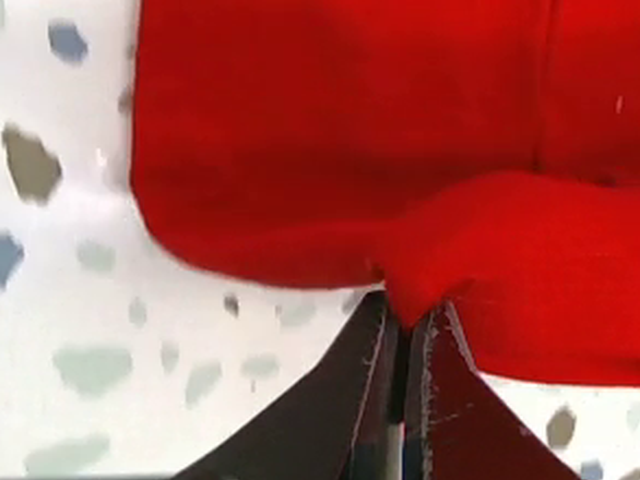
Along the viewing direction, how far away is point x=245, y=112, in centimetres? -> 22.4cm
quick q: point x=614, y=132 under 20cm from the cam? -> no
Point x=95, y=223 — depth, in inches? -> 8.9in
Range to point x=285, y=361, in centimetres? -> 26.3cm
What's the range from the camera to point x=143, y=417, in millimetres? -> 251mm
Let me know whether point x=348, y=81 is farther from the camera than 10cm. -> yes
